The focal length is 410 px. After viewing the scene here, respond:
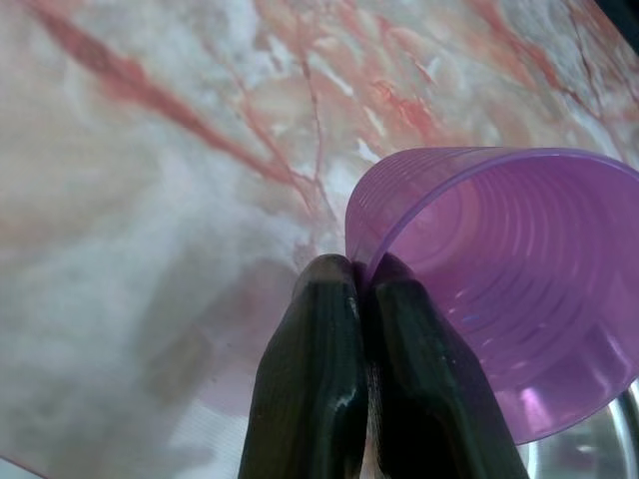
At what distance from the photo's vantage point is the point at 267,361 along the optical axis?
0.067 metres

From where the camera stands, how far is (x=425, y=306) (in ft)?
0.225

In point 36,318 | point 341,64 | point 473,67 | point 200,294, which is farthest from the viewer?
point 473,67

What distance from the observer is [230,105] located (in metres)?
0.212

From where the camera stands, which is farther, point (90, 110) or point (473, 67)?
point (473, 67)

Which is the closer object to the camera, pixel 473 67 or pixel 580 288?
pixel 580 288

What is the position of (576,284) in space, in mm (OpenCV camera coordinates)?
(75, 14, 119)

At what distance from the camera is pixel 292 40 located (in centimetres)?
25.5

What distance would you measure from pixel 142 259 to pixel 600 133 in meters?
0.524

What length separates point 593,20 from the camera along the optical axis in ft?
2.101

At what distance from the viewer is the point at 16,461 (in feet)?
0.399

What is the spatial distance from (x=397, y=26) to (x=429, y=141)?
11.0 cm

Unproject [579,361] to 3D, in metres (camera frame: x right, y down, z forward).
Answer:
(0.071, 0.034, 0.112)

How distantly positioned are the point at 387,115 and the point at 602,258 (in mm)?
195

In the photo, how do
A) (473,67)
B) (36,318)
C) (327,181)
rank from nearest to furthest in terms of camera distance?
1. (36,318)
2. (327,181)
3. (473,67)

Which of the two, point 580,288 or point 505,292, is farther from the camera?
point 505,292

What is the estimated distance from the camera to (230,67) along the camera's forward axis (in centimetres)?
22.1

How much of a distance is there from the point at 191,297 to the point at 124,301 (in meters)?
0.025

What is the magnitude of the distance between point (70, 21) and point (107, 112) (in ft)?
0.157

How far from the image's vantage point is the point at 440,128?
0.309 meters

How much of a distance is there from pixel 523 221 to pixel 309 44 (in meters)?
0.190

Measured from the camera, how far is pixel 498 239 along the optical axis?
0.146 m

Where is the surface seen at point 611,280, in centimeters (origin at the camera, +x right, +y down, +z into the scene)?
(7.8, 1.1, 10.9)
